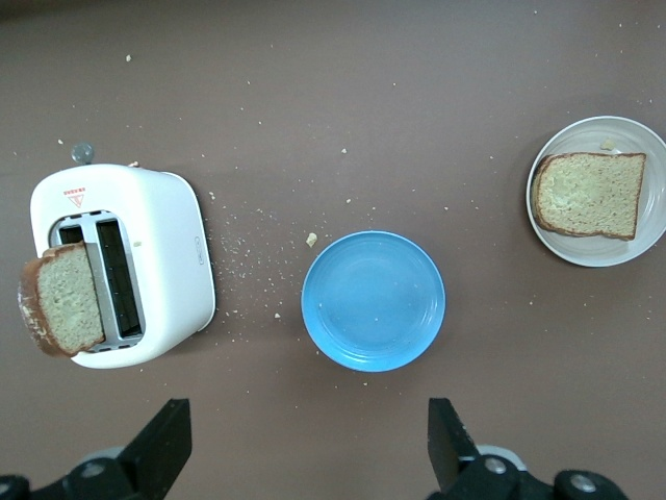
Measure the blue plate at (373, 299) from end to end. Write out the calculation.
Actual span ≈ 19.7 cm
Opposite edges: (302, 301), (444, 301)
Apparent span = 444 − 302 = 142 px
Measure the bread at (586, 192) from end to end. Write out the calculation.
Actual span ≈ 14.3 cm
Opposite edges: (532, 188), (639, 197)
Apparent span = √((639 − 532)² + (197 − 188)²) = 107 px
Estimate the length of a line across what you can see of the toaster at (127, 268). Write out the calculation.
Actual span ≈ 21.1 cm
Opposite edges: (101, 165), (150, 358)
Apparent span = √((150 − 101)² + (358 − 165)²) = 199 px
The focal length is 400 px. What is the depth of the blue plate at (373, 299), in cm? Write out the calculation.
Depth = focal length × actual span / apparent span = 400 × 19.7 / 142 = 55.5 cm
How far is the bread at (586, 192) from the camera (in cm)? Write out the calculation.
Depth = focal length × actual span / apparent span = 400 × 14.3 / 107 = 53.5 cm
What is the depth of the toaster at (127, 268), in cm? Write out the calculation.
Depth = focal length × actual span / apparent span = 400 × 21.1 / 199 = 42.4 cm
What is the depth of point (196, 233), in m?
0.538
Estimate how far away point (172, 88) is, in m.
0.563
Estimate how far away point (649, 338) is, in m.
0.569
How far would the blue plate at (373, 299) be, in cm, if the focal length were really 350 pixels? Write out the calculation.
Depth = focal length × actual span / apparent span = 350 × 19.7 / 142 = 48.6 cm
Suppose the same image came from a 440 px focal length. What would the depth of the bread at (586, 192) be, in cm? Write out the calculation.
Depth = focal length × actual span / apparent span = 440 × 14.3 / 107 = 58.8 cm
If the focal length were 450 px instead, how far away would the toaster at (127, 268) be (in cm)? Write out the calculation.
Depth = focal length × actual span / apparent span = 450 × 21.1 / 199 = 47.7 cm
